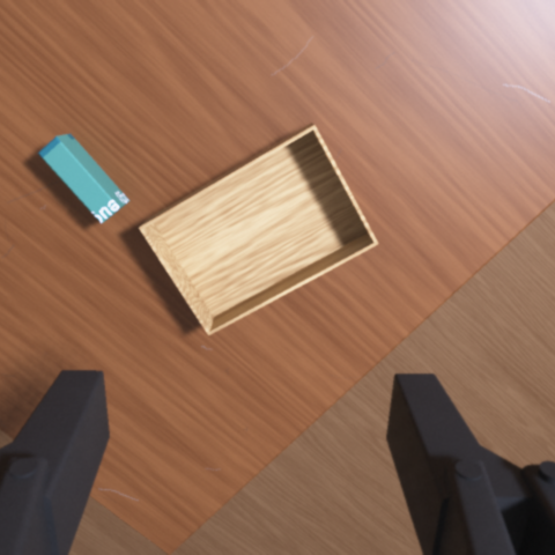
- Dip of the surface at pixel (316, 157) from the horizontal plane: 0 deg
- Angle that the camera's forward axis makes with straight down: 17 deg
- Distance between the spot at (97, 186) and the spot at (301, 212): 11.7 centimeters
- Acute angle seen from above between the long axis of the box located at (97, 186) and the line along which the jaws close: 50 deg
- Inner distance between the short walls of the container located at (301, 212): 10.8 centimeters
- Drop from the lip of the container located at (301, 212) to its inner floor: 2.5 centimeters
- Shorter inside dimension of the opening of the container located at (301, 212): 7.1 centimeters
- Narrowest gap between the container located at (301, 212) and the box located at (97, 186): 1.5 centimeters
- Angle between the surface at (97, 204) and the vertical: 90 deg
